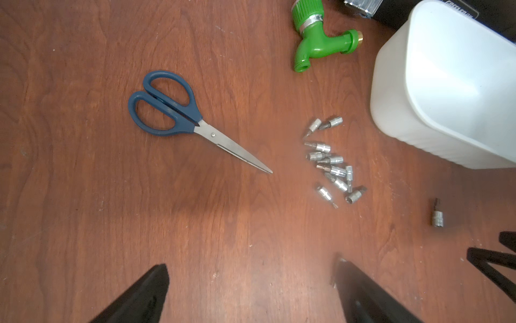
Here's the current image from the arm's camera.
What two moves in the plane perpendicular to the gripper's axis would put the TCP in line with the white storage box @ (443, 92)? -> Right by 12.2 in and up by 2.2 in
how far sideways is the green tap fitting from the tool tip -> Right by 3.2 in
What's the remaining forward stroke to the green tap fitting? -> 8.2 in
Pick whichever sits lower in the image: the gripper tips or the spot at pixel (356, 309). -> The spot at pixel (356, 309)
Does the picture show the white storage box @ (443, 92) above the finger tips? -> Yes
